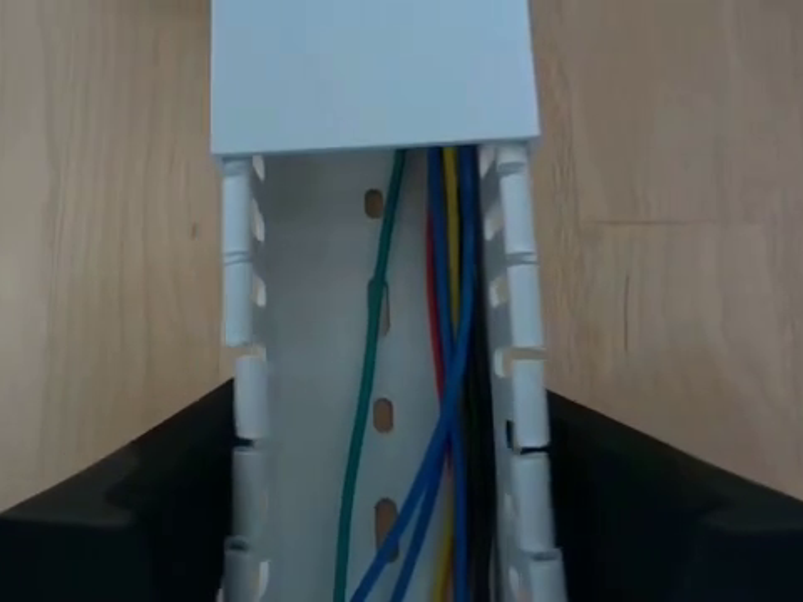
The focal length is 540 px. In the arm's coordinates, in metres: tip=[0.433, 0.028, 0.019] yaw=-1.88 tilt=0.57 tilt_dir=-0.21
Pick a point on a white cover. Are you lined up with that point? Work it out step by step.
White cover: at (373, 76)
Spot straight below the gripper: (386, 403)
Error right in the picture: about -0.001 m
Error up in the picture: about 0.049 m
Picture right, in the arm's axes = (cos(yaw), sin(yaw)) = (cos(-1.88), sin(-1.88)) = (-0.304, -0.953)
Picture up, in the arm's axes = (-sin(yaw), cos(yaw)) = (0.953, -0.304)
Move = error right * picture right + error up * picture up = -0.001 * (-0.304, -0.953) + 0.049 * (0.953, -0.304) = (0.047, -0.014) m
New position = tip + move = (0.433, 0.028) + (0.047, -0.014) = (0.480, 0.014) m
Distance to move = sqrt(0.047^2 + (-0.014)^2) = 0.049 m
Lined up (within 0.02 m)? 0.049 >= 0.02, so no
